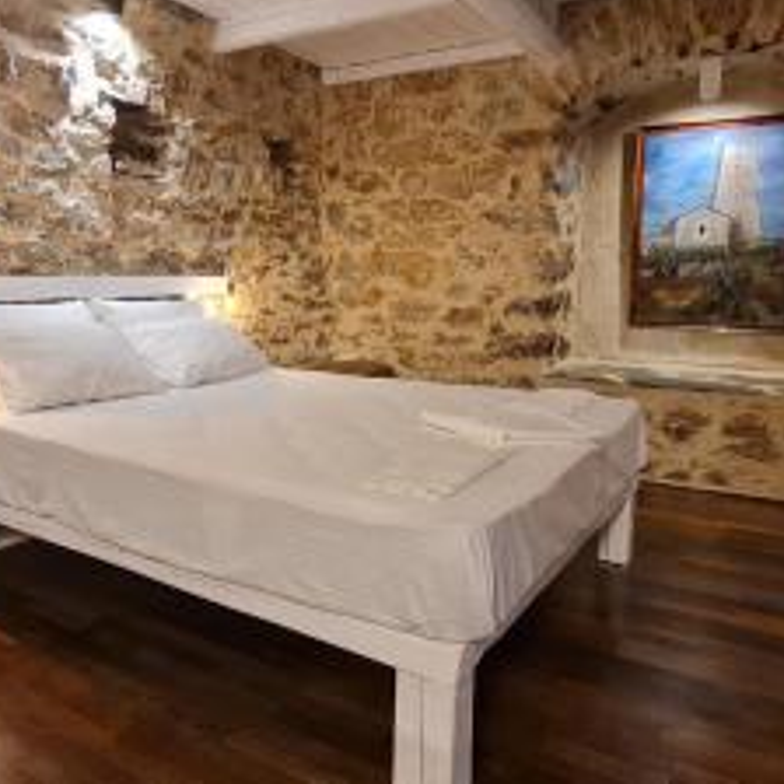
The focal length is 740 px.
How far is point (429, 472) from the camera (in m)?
1.67
